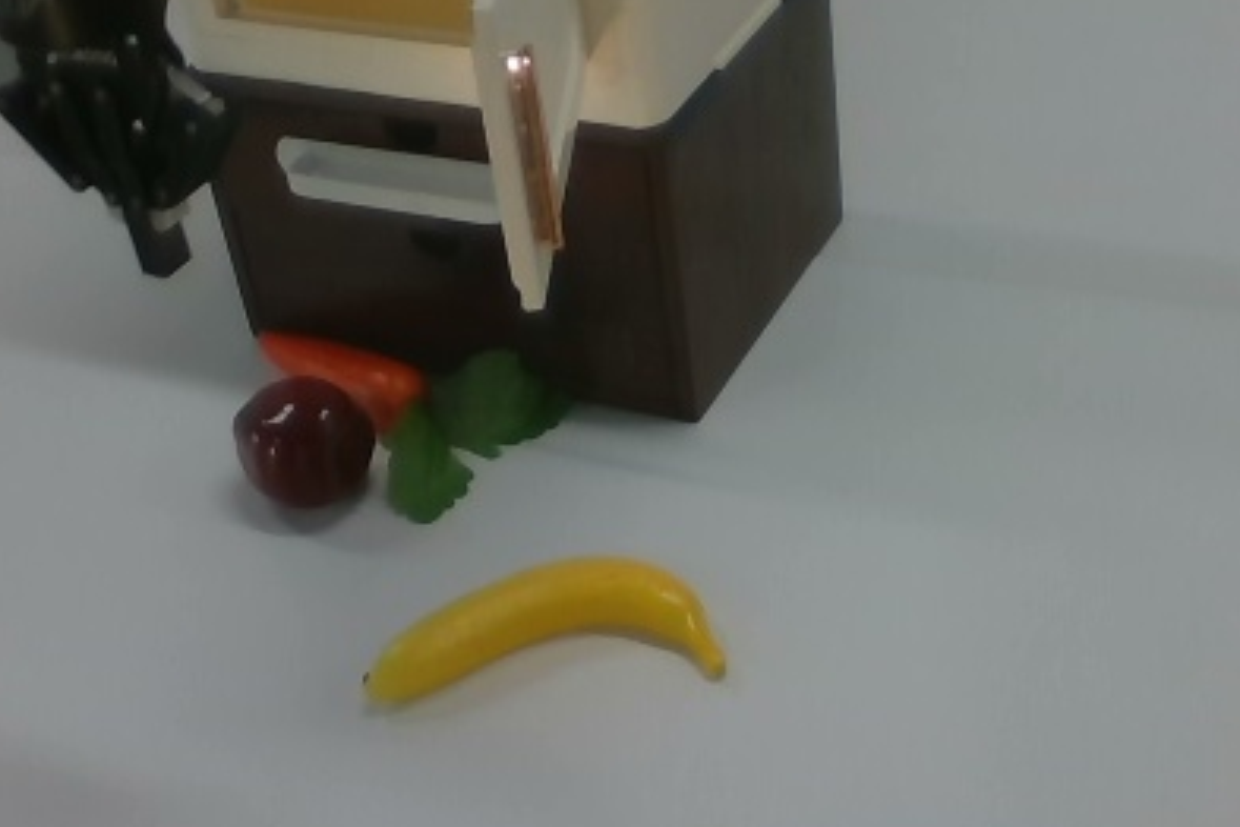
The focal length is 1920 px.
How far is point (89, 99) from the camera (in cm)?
82.7
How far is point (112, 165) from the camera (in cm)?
84.9
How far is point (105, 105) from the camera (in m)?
0.824
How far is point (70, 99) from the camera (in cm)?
83.7
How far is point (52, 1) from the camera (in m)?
0.784
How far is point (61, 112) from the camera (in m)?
0.842
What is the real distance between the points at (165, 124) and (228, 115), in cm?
4.0
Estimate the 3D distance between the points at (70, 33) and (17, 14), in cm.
2.3
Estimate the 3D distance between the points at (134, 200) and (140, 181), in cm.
1.3
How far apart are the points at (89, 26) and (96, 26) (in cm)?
0.3
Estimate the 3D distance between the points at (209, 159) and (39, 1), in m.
0.106
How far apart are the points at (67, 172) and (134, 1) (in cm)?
10.9
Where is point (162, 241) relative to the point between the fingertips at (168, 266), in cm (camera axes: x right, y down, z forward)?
0.1, -1.1, -1.9
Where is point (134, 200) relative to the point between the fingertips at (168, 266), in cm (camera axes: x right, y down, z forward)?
-0.8, -2.9, -3.5
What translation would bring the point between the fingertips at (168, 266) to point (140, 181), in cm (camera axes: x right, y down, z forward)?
-0.3, -3.7, -4.4
